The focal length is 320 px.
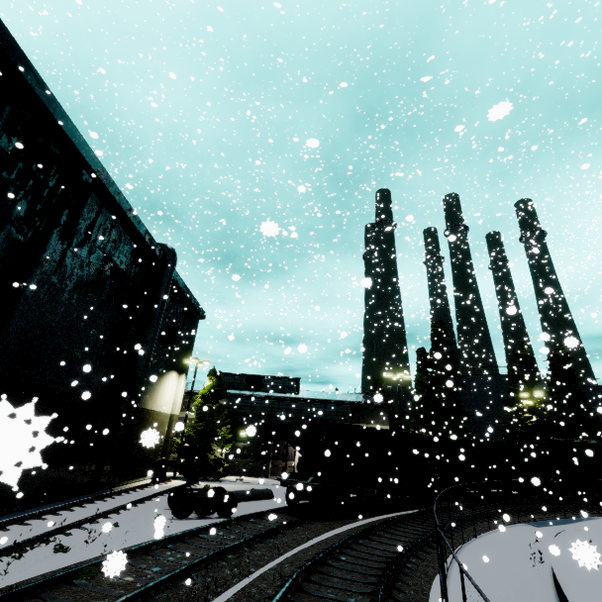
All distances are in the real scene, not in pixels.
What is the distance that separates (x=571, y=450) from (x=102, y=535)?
121ft

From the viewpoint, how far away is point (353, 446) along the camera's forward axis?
17556mm

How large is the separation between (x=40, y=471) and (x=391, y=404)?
4288 cm

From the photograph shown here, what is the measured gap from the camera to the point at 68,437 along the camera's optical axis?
17.0 metres

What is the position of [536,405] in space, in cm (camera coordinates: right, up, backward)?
(2672, -1188, -3564)

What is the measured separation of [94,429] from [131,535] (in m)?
9.74

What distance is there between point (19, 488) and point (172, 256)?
15.4 metres

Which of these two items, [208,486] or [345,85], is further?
[208,486]

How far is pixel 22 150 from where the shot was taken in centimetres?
1301

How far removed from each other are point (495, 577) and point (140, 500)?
15.5 metres

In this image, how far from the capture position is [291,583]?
7606 millimetres

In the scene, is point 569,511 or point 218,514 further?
point 569,511

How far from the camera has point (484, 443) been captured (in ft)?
86.1

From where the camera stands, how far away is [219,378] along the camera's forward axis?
31.0 m

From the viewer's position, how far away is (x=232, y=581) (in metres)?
8.22

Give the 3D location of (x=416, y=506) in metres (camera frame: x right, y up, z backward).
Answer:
(7.51, -13.36, -20.58)

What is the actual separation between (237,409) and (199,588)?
88.3ft

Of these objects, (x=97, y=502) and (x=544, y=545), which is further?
(x=97, y=502)

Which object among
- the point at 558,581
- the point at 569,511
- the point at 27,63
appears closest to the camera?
the point at 558,581

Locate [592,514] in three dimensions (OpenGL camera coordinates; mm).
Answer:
(20491, -15000, -22050)

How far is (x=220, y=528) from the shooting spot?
12.6 metres

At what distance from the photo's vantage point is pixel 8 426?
2.08 feet

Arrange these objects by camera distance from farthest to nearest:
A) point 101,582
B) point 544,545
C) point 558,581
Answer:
point 544,545
point 558,581
point 101,582
